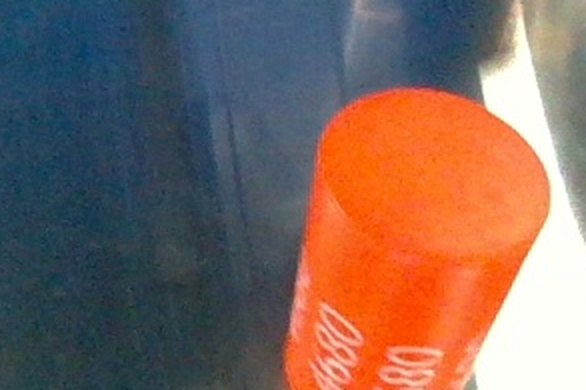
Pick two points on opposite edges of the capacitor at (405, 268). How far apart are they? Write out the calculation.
Actual size ≈ 4.4 cm
Edges: (307, 222), (497, 312)
Size in the image = √((497 - 307)² + (312 - 222)²) = 210 px
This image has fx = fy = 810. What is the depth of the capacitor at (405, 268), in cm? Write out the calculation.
Depth = focal length · actual size / size in the image = 810 · 4.4 / 210 = 17.0 cm
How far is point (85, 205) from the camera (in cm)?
27.0
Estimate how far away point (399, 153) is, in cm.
17.0
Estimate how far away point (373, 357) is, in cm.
17.7
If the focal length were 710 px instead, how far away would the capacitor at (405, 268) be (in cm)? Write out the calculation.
Depth = focal length · actual size / size in the image = 710 · 4.4 / 210 = 14.9 cm
